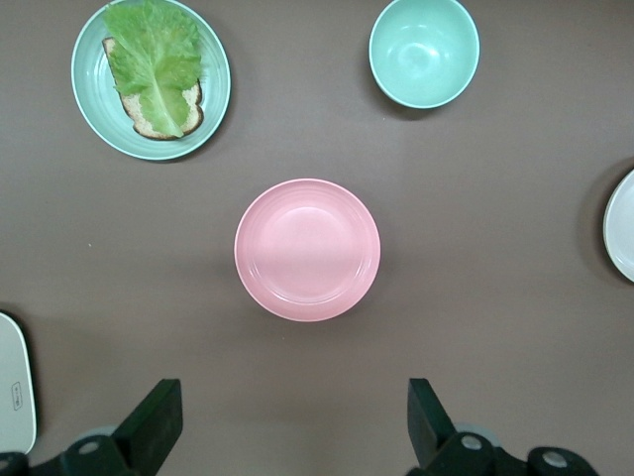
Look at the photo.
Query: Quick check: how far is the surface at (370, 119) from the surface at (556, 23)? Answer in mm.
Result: 277 millimeters
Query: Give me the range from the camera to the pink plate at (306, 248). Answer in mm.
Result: About 546 millimeters from the camera.
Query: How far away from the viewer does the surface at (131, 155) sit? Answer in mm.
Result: Its depth is about 505 millimeters.
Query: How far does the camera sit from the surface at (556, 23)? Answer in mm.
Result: 511 millimeters, roughly.
